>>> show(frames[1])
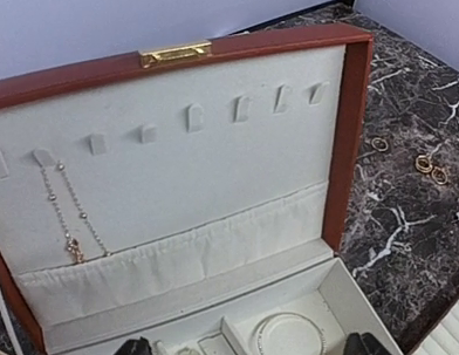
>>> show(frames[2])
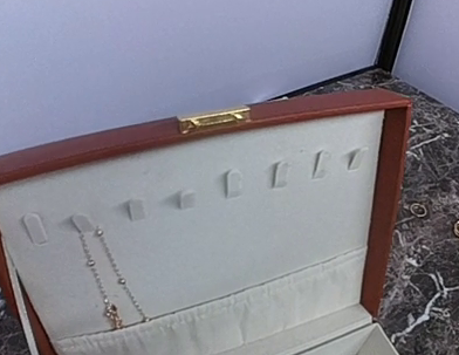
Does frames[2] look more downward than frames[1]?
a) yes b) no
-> b
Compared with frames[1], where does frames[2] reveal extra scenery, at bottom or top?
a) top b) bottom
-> a
